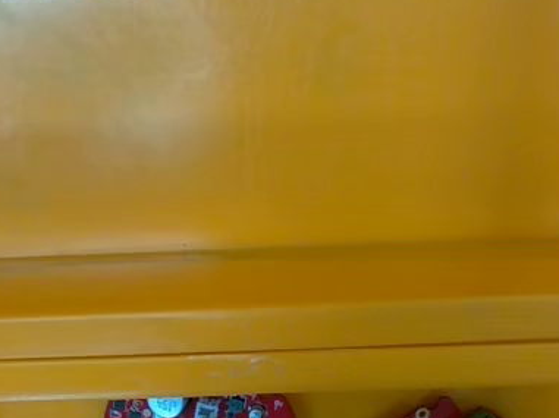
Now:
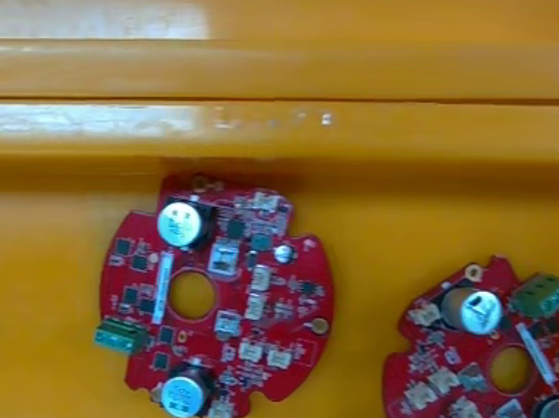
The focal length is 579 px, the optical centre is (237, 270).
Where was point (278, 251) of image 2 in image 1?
[251, 413]
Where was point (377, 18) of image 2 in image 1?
[332, 205]
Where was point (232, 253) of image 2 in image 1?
[213, 410]
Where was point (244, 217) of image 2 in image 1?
hidden
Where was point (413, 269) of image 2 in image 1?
[371, 408]
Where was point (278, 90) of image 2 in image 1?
[238, 345]
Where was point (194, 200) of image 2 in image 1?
hidden
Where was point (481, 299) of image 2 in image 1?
out of view
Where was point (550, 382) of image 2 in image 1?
out of view
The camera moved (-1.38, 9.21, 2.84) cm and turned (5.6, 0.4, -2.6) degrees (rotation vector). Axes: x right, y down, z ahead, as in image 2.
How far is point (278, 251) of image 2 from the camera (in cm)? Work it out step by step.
Same point in image 1: (251, 413)
Lens distortion: small
Corrected for the turn = (251, 413) rotated by (-5.6, -0.4, 2.6) degrees = (239, 475)
Shift in y = 475 - 251 = 224 px
Pixels from centre = 475 - 270 = 205 px
Depth = (focal length * move down - pixels from centre * move ahead) / shift = (579 * 9.21 - 205 * 2.84) / 224 = (5332.59 - 582.2) / 224 = 4750.39 / 224 = 21.2 cm
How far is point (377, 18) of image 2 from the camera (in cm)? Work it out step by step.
Same point in image 1: (332, 205)
Lens distortion: small
Corrected for the turn = (332, 205) rotated by (-5.6, -0.4, 2.6) degrees = (329, 266)
Shift in y = 266 - 18 = 248 px
Pixels from centre = 266 - 270 = -4 px
Depth = (focal length * move down - pixels from centre * move ahead) / shift = (579 * 9.21 - (-4) * 2.84) / 248 = (5332.59 - (-11.36)) / 248 = 5343.95 / 248 = 21.5 cm
